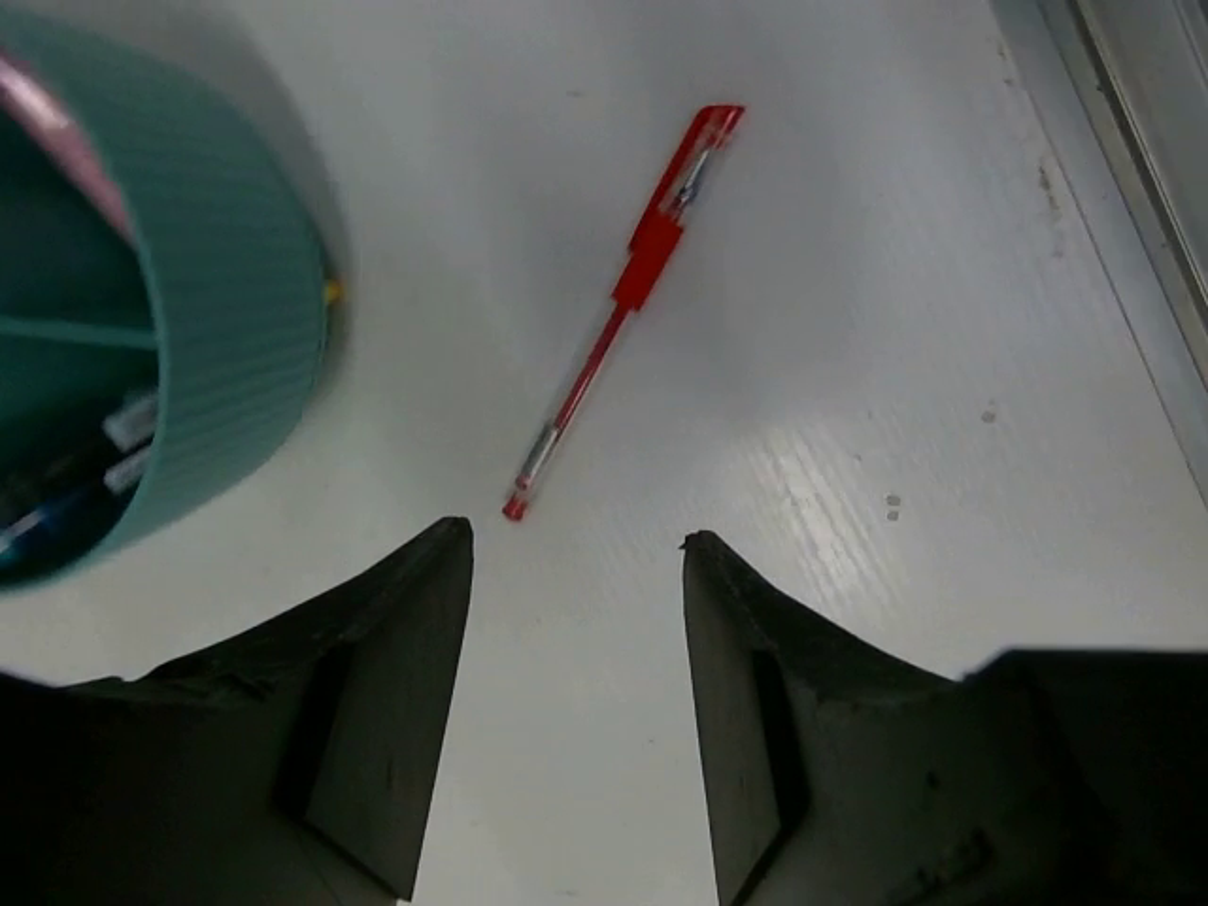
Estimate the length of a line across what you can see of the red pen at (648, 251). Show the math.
Actual span ≈ 14.7 cm
Endpoints: (515, 519), (722, 105)
Apparent span = √((722 - 515)² + (519 - 105)²) = 463 px
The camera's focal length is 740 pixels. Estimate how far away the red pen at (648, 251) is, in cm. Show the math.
Depth = focal length × actual span / apparent span = 740 × 14.7 / 463 = 23.5 cm
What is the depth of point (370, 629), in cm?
9.0
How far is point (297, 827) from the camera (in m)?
0.07
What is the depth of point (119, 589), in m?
0.30
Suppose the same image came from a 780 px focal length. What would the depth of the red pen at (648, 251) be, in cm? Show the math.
Depth = focal length × actual span / apparent span = 780 × 14.7 / 463 = 24.8 cm
